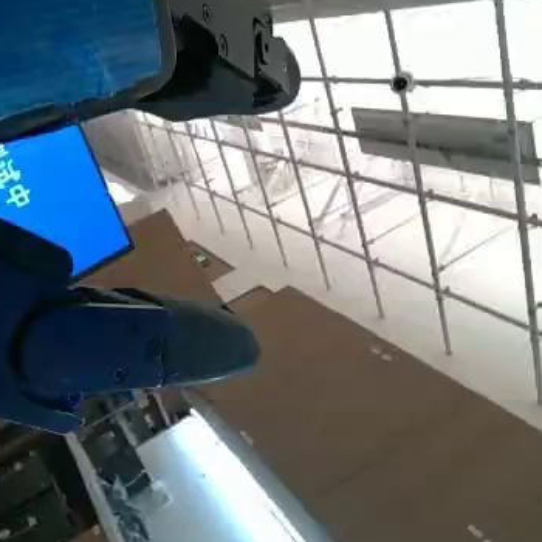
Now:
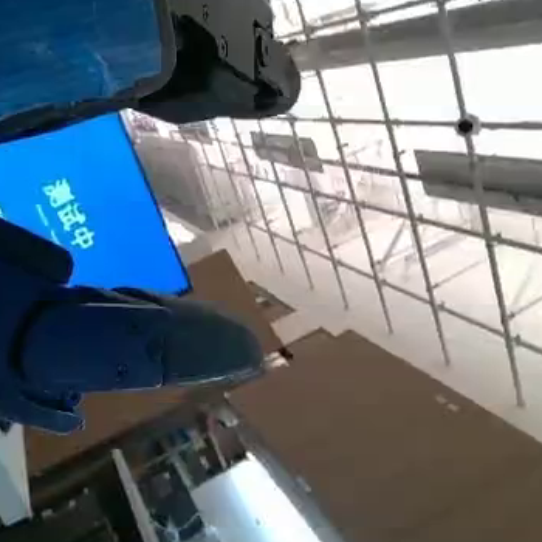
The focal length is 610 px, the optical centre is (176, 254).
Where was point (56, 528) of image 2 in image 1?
[2, 492]
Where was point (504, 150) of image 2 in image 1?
[436, 108]
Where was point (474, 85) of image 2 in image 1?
[408, 42]
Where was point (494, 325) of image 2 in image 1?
[425, 279]
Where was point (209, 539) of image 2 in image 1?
[156, 493]
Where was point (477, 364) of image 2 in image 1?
[409, 316]
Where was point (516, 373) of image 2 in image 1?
[445, 324]
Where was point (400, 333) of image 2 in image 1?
[337, 288]
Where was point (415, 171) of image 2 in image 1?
[352, 128]
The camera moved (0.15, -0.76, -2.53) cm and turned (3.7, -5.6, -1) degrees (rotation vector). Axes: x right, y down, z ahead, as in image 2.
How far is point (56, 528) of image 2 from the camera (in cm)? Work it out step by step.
In image 1: (2, 492)
Lens distortion: small
With the camera's turn undone = (2, 492) rotated by (-3.7, 5.6, 1) degrees = (57, 530)
Disparity in y = 530 − 528 = 2 px, too small to triangulate
Depth by eye ≈ 282.2 cm
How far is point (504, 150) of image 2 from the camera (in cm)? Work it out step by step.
In image 1: (436, 108)
Lens distortion: small
With the camera's turn undone = (436, 108) rotated by (-3.7, 5.6, 1) degrees = (508, 148)
Disparity in x = 508 − 504 = 4 px, too small to triangulate
Depth by eye ≈ 292.7 cm
